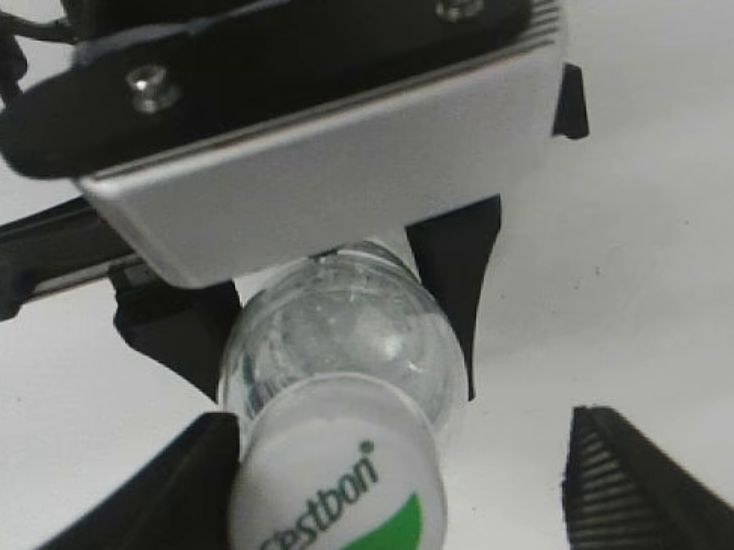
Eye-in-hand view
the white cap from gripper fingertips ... 3 cm.
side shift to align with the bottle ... Left 1 cm.
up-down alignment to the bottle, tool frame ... Up 2 cm.
